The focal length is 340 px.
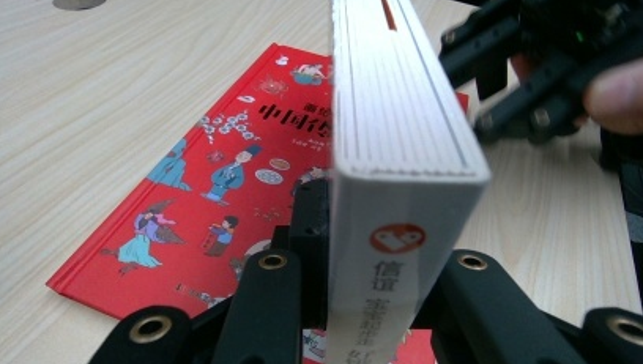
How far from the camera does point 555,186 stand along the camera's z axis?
0.235m

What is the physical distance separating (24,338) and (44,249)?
4.5cm

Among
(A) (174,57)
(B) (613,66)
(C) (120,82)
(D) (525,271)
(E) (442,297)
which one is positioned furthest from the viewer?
(A) (174,57)

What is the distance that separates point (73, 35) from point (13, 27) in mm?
54

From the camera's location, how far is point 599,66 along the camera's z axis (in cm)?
14.8

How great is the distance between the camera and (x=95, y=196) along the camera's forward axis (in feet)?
0.655

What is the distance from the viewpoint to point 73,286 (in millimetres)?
154

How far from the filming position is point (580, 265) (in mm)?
195

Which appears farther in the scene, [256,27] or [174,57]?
[256,27]

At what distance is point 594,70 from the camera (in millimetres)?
149

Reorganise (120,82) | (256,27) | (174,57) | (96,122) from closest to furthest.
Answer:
1. (96,122)
2. (120,82)
3. (174,57)
4. (256,27)

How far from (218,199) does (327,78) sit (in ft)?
0.469

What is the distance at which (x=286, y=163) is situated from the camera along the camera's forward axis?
0.214 metres

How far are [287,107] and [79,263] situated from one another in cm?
15.7

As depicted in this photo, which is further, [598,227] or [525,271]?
[598,227]

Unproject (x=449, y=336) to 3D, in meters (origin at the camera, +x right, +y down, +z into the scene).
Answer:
(0.026, 0.032, 0.069)

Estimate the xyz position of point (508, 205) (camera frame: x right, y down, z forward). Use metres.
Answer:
(0.121, 0.015, 0.220)

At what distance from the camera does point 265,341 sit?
0.169 ft

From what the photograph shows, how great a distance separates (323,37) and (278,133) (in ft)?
0.541

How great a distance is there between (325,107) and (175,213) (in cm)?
12.9

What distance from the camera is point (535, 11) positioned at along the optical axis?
163 millimetres

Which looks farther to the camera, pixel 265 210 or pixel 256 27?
pixel 256 27

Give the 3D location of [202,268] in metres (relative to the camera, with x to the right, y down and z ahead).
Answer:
(-0.058, 0.042, 0.165)
